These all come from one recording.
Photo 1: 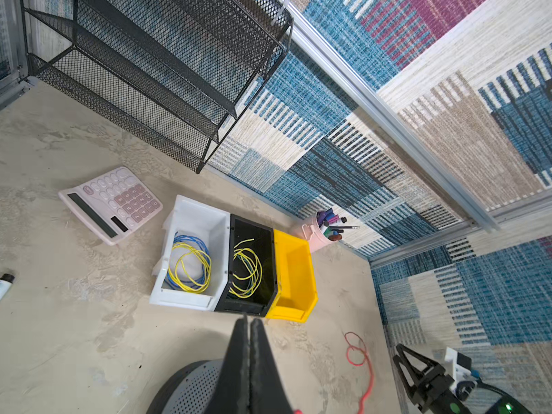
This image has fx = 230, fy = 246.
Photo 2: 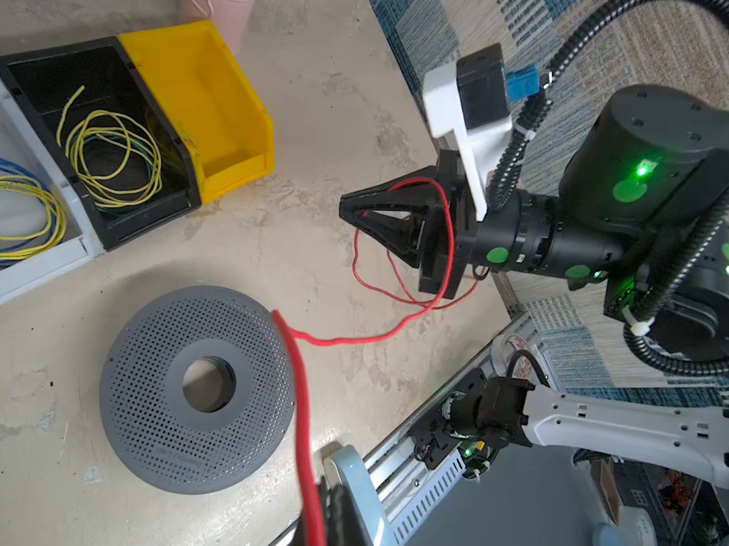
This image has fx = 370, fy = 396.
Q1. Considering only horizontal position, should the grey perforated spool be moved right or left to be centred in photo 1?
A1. Right

